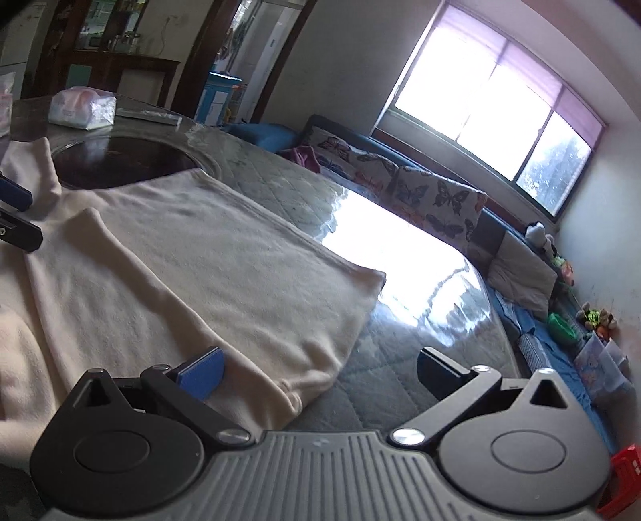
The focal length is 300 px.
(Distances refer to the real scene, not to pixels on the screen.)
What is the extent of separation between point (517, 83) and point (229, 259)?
305.2 centimetres

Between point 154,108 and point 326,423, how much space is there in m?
0.81

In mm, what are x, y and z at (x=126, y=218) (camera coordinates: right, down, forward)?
(-175, -54, 224)

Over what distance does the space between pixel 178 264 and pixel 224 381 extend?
0.11 metres

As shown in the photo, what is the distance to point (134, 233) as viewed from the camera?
0.21 meters

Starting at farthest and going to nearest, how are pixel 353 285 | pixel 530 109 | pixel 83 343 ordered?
pixel 530 109 → pixel 353 285 → pixel 83 343

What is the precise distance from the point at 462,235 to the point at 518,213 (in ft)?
3.88

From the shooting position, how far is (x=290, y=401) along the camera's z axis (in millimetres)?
147

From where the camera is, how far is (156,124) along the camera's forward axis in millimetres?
492

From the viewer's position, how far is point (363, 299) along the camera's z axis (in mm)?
279

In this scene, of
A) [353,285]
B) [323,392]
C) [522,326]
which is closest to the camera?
[323,392]

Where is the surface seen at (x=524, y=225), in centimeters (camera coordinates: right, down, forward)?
(173.1, -44.6, 208.2)

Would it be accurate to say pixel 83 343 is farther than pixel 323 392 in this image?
No

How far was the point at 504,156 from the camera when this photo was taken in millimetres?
2250

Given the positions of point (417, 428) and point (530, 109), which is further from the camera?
point (530, 109)

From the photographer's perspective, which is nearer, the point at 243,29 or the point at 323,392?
the point at 323,392

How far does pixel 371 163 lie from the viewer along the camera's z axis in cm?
170.0

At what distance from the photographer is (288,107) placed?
6.000 feet

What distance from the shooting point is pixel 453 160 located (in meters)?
2.28

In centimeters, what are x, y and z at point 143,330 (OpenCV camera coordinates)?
(-10.6, 3.1, 15.4)

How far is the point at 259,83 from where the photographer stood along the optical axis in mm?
3585

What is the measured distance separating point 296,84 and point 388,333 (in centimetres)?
204.6

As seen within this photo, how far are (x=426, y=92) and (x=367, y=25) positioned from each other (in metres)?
0.96
